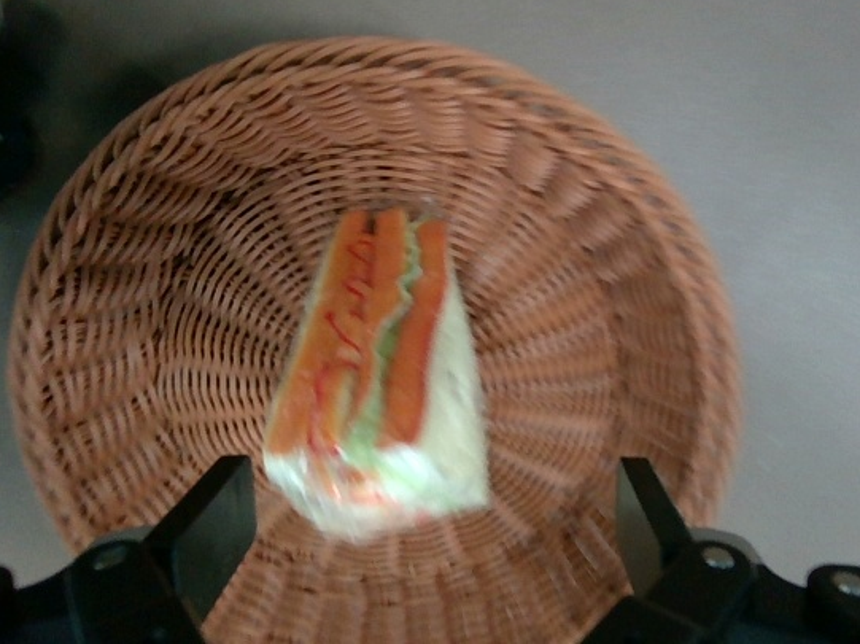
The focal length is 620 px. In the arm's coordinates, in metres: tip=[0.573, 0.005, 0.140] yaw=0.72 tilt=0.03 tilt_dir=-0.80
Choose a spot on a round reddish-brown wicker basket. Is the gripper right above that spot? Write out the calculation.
Round reddish-brown wicker basket: at (172, 263)
Spot straight below the gripper: (444, 436)
Offset right in the picture ≈ -0.128 m
Offset up in the picture ≈ 0.034 m
Picture right, in the arm's axes = (cos(yaw), sin(yaw)) = (cos(0.72), sin(0.72)) = (0.752, 0.659)
Picture up, in the arm's axes = (-sin(yaw), cos(yaw)) = (-0.659, 0.752)
Move = offset right × picture right + offset up × picture up = -0.128 × (0.752, 0.659) + 0.034 × (-0.659, 0.752) = (-0.119, -0.059) m
Target = tip + move = (0.573, 0.005) + (-0.119, -0.059) = (0.454, -0.054) m
Distance to move = √((-0.119)² + (-0.059)²) = 0.133 m
Lined up (within 0.02 m)? 0.133 ≥ 0.02, so no
